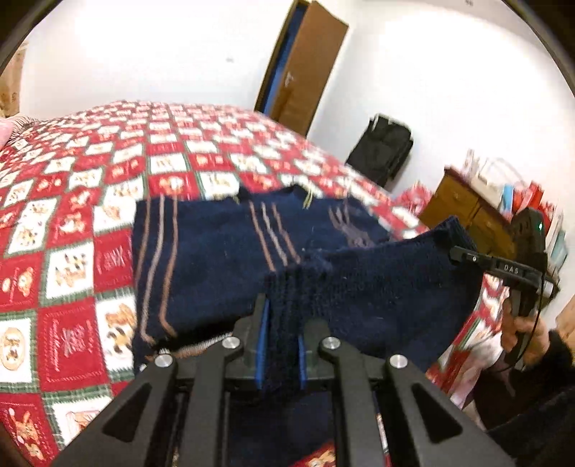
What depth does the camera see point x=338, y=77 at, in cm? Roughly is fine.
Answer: around 213 cm
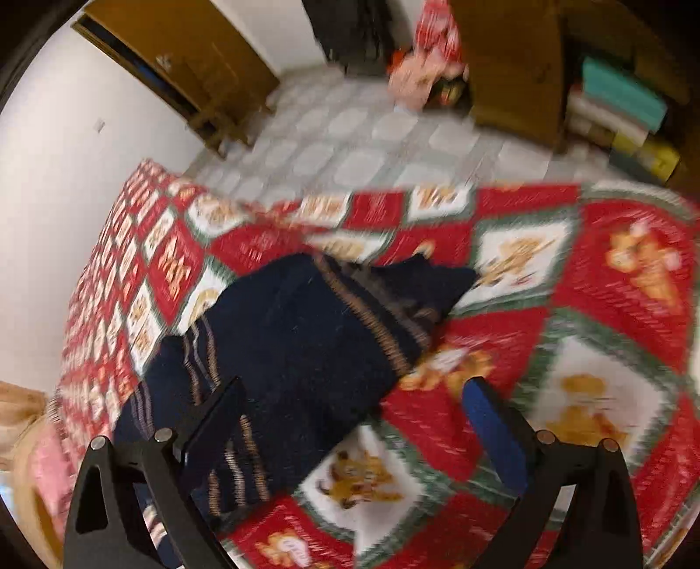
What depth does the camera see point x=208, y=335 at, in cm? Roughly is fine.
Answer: around 22 cm
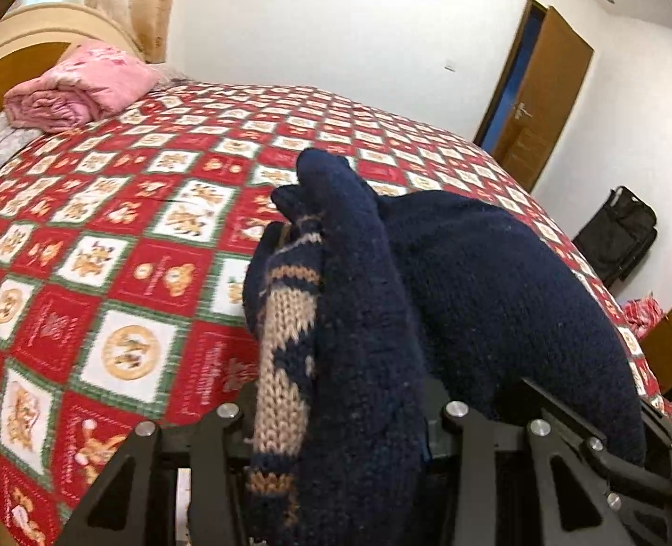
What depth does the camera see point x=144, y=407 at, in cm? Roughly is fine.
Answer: around 16 cm
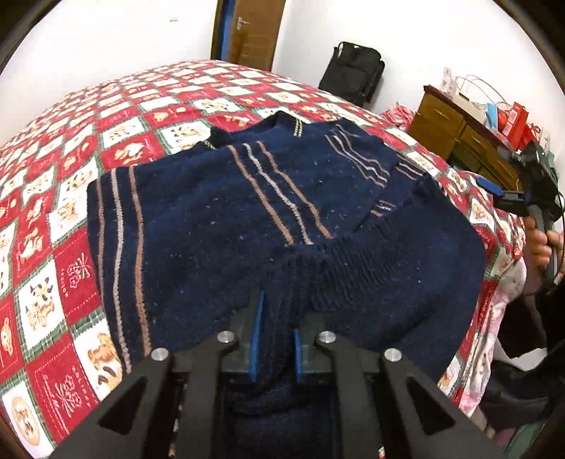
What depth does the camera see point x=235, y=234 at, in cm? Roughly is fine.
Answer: around 15 cm
